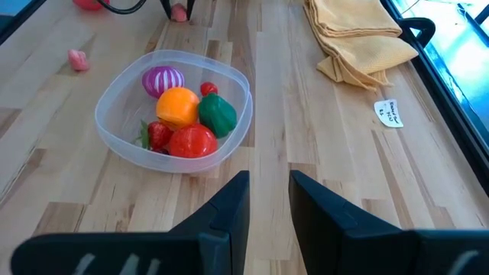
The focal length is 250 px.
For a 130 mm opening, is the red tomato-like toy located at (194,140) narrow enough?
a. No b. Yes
b.
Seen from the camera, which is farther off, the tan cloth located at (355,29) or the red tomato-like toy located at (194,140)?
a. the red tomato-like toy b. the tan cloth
b.
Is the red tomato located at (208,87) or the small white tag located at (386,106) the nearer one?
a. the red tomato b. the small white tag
a.
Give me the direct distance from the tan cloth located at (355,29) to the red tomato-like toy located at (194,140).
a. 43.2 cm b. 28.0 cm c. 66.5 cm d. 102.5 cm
a.
